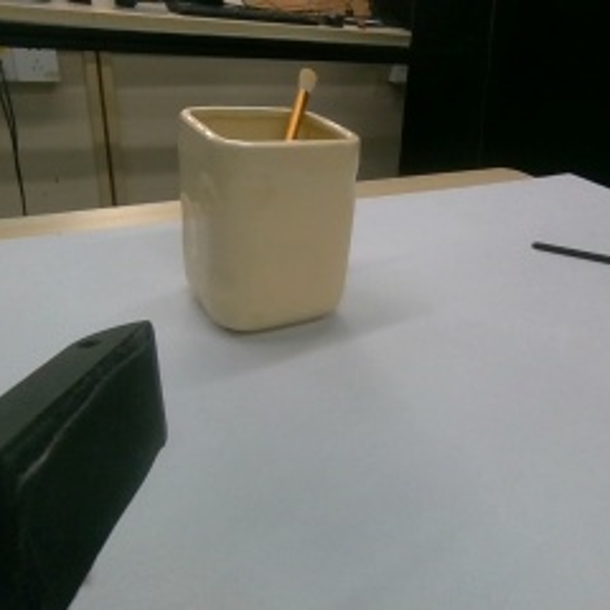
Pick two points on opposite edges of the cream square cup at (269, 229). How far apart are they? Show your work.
True size ≈ 13.3 cm
Endpoints: (269, 108), (269, 326)
Size in the image = 326 - 108 = 218 px
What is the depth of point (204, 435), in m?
0.243
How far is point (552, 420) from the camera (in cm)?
28.0
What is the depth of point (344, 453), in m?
0.243
